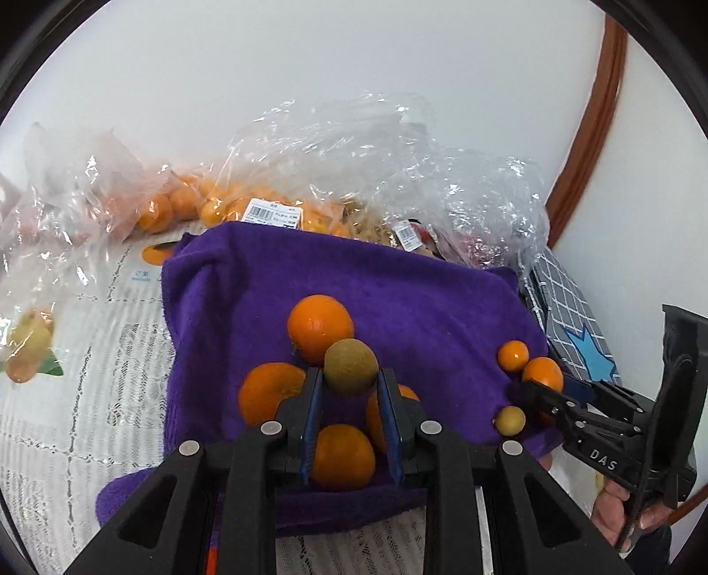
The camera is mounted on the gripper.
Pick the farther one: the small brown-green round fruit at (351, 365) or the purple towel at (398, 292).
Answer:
purple towel
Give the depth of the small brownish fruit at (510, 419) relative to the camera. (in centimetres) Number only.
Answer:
16
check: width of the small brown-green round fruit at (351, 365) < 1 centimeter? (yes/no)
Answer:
No
